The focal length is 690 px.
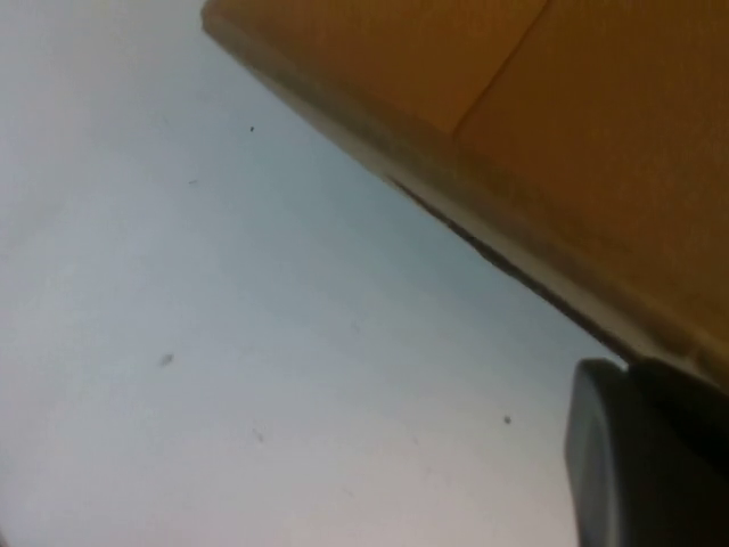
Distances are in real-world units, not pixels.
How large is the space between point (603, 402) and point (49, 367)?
1.331 feet

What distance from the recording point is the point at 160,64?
20.30 inches

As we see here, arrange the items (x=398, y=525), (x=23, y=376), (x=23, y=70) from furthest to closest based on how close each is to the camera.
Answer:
(x=23, y=70) → (x=23, y=376) → (x=398, y=525)

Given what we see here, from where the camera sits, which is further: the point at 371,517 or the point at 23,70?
the point at 23,70

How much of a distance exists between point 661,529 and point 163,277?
1.312 ft

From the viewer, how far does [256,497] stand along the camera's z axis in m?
0.364

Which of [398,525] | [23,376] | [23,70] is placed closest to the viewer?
[398,525]

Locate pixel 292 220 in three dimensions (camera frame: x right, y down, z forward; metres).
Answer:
(-0.039, -0.038, 0.428)

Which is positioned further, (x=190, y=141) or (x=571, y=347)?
(x=190, y=141)

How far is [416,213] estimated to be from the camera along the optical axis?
0.405 meters

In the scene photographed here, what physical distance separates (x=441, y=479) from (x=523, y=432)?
4.6cm

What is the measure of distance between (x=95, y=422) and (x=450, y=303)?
0.720ft

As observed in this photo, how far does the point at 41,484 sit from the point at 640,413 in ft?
1.285

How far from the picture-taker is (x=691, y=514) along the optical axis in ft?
0.231

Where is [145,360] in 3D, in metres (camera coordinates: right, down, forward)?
(-0.126, 0.048, 0.416)

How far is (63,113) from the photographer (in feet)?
1.710

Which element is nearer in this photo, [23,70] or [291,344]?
[291,344]

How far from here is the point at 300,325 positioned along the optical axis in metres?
0.397

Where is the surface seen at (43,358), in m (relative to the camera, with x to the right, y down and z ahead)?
(-0.196, 0.049, 0.437)

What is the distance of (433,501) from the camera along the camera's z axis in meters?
0.338

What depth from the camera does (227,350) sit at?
15.89 inches

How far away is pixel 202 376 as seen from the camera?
15.79 inches

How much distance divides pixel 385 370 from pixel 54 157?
30.4 centimetres
